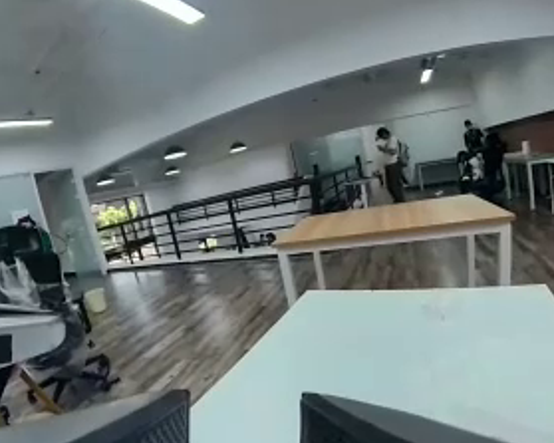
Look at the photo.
depth order pixel [40, 86] vs pixel [179, 350] - farther	pixel [40, 86]
distance to pixel [138, 165] minus distance to pixel [310, 48]	1.78 meters
pixel [437, 394] z distance from camera	0.34 meters
depth of pixel [332, 191]	4.53 meters
depth of pixel [273, 157]	4.79 meters
